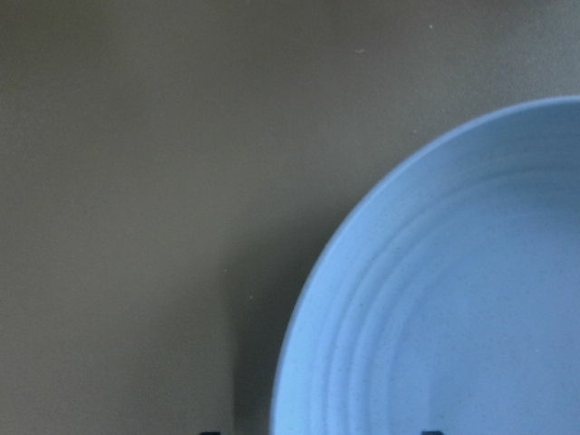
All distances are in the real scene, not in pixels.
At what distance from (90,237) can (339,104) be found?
0.362 feet

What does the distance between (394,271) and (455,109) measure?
72 mm

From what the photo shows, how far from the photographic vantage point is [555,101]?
14.0 centimetres

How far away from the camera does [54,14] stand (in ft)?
0.544

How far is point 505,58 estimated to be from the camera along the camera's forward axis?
175mm

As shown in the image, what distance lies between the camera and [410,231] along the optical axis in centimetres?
15.5

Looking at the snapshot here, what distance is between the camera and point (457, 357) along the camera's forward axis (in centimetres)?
16.1

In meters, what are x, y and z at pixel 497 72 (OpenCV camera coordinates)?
(0.086, -0.061, 0.175)

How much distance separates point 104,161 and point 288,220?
0.245ft

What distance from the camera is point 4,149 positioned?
16.1 centimetres

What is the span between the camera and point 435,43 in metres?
0.174

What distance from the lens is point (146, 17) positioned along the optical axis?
6.61 inches

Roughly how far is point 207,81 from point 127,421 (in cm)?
13.4

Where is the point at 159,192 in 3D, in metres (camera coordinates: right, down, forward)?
(-0.051, -0.011, 0.164)

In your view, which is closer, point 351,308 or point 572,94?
point 351,308

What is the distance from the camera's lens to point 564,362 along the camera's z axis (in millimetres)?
163

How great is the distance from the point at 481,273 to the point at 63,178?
6.50 inches

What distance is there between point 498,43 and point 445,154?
0.071 m

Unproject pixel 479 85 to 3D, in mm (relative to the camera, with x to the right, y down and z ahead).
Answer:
(78, -56, 174)
